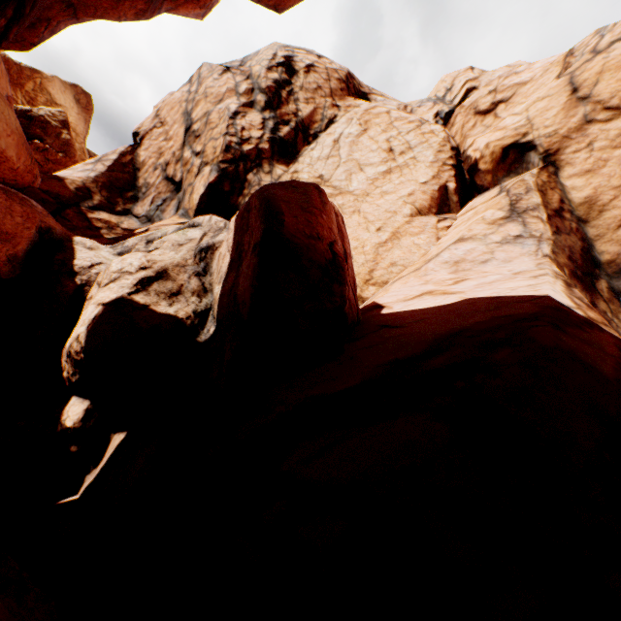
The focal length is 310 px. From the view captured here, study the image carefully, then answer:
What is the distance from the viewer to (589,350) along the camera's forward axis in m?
3.98

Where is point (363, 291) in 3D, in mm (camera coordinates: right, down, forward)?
(2085, -746, 12242)

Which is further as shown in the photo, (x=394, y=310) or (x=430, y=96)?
(x=430, y=96)

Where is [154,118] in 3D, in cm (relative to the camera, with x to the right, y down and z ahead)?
(-1247, -1534, 2486)

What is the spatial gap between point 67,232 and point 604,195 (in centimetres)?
1991

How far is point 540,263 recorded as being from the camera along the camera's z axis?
8.55 meters

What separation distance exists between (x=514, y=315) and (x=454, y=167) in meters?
16.1

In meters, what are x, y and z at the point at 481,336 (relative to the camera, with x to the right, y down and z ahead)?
(2.38, 0.36, 4.32)

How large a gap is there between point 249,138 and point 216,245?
46.1 feet

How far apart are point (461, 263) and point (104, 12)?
1010 centimetres

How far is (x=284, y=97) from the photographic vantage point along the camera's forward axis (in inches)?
840

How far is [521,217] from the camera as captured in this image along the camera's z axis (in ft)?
35.7

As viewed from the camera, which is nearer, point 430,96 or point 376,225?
point 376,225

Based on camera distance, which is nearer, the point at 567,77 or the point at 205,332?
the point at 205,332

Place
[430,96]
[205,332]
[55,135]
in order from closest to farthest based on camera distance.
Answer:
[205,332] < [430,96] < [55,135]

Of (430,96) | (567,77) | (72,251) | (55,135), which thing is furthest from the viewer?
(55,135)

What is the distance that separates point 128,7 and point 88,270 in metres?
7.41

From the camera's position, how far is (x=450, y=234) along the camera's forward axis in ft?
42.0

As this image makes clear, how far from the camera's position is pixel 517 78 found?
18.2m

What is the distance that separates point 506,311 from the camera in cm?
493

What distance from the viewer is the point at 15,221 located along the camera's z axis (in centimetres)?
916

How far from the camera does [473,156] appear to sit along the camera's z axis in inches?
657

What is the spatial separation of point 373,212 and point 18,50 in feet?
42.8
